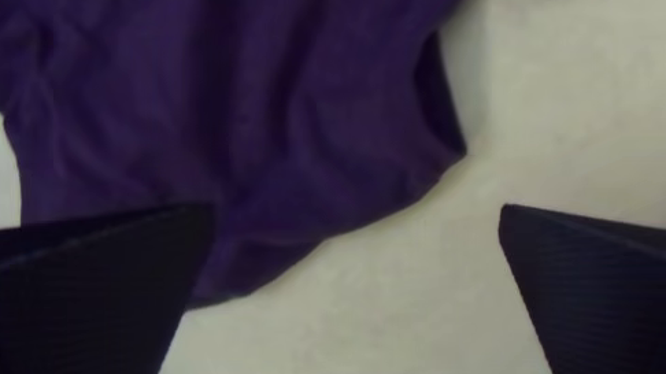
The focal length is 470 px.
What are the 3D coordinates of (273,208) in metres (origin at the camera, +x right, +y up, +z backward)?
(-0.029, -0.011, -0.233)

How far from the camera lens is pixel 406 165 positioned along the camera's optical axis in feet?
0.697

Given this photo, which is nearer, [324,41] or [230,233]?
[324,41]

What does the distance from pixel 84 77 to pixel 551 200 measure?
26.5 cm

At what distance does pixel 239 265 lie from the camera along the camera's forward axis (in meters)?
0.241

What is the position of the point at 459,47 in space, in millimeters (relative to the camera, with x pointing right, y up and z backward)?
(59, 64, -207)

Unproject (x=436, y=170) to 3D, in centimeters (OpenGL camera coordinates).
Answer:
(4.7, 0.7, -21.0)

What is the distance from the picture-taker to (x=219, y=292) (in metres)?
0.252

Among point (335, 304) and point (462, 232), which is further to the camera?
point (335, 304)

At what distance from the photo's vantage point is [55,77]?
24.8cm

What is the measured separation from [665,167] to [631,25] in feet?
0.244

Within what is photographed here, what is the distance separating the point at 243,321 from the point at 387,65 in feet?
0.543

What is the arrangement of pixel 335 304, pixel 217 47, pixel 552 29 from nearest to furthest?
pixel 552 29 → pixel 217 47 → pixel 335 304

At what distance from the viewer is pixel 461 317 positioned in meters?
0.235

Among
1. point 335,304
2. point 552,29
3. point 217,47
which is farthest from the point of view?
point 335,304

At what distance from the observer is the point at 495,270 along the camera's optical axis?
0.739 feet

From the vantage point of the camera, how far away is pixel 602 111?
19.7 cm

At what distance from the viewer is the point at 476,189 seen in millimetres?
219

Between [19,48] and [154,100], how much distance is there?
0.131 m

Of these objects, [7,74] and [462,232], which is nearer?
[462,232]

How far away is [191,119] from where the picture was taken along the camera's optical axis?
0.738 feet

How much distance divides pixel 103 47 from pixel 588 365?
270 mm

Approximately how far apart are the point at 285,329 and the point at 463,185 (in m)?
0.127
